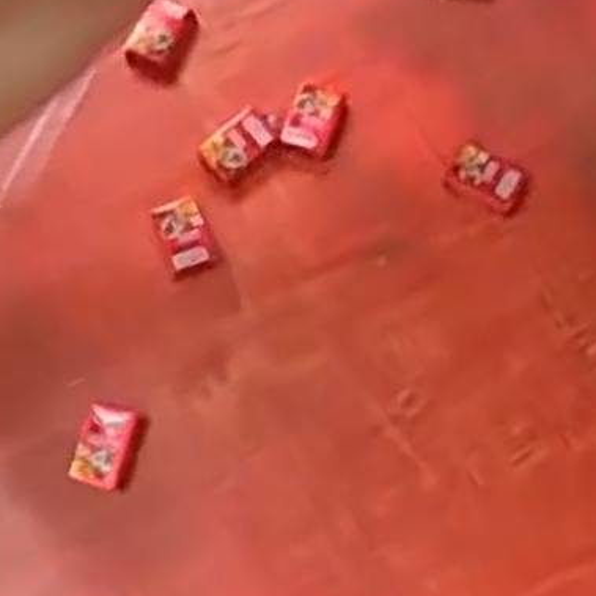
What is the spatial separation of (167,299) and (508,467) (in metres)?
0.13

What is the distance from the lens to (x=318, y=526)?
1.212 feet

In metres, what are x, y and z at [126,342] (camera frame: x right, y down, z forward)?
(-0.057, 0.015, 0.389)

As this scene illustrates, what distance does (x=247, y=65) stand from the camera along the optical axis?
416 millimetres

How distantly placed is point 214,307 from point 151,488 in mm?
64

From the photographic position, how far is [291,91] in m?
0.41

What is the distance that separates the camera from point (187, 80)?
0.41 metres

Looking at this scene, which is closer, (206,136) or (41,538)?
(41,538)

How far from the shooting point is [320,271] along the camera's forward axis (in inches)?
15.57

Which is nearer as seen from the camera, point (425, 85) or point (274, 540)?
point (274, 540)

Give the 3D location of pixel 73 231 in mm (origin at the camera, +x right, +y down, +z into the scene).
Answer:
(-77, -22, 398)

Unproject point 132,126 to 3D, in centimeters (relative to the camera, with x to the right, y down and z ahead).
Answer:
(-5.7, -6.0, 40.6)

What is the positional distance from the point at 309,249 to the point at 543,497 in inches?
4.51

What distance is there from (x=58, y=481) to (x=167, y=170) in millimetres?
113

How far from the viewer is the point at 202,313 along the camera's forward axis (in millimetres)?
392

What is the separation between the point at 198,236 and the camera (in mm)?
392

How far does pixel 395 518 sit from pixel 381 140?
0.434ft

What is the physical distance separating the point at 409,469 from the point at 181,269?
0.10 meters

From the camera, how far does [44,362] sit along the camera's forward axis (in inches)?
15.25

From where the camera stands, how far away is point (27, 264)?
0.40 metres
